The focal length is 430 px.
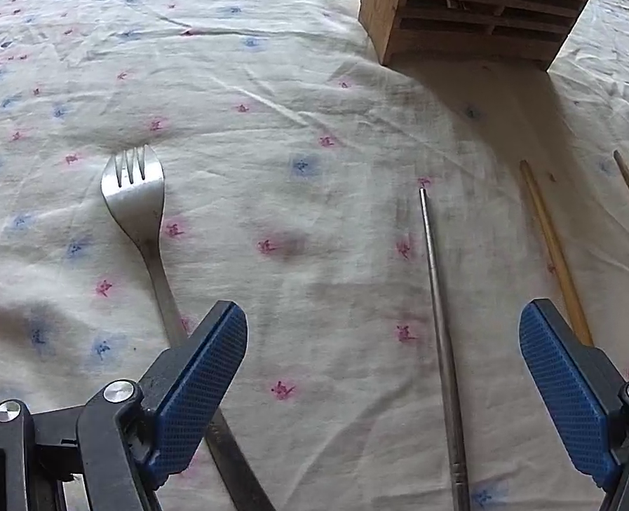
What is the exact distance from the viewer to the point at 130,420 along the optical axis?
0.08m

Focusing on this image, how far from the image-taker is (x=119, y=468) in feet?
0.20

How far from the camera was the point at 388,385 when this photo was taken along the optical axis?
0.15 metres

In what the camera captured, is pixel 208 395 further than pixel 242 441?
No

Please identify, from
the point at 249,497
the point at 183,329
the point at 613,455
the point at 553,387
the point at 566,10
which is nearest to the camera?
the point at 613,455

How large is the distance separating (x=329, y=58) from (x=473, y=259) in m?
0.14

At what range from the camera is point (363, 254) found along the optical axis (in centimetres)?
17.8

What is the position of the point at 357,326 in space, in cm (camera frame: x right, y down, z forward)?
(1.6, 2.7, 16.3)

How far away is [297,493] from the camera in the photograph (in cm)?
13.2

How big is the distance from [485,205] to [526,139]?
0.216 ft

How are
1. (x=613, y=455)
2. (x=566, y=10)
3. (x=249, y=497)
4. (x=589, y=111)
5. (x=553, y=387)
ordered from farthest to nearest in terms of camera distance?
1. (x=589, y=111)
2. (x=566, y=10)
3. (x=249, y=497)
4. (x=553, y=387)
5. (x=613, y=455)

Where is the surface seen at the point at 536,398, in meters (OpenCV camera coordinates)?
(0.088, 0.062, 0.154)

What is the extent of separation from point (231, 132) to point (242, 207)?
4.4 centimetres

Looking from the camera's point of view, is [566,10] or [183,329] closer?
[183,329]

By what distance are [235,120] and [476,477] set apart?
190mm

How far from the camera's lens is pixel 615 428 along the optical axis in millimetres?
64

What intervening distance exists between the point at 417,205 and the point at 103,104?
0.559 feet

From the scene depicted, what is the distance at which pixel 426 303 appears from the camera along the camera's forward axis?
17.0 cm

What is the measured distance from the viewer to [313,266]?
0.17 meters

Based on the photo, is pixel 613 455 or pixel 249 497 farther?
pixel 249 497

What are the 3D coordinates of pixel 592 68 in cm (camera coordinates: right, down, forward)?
(23.0, -15.2, 28.2)

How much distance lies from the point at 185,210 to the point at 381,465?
0.13 meters

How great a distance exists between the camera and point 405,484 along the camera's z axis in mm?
136
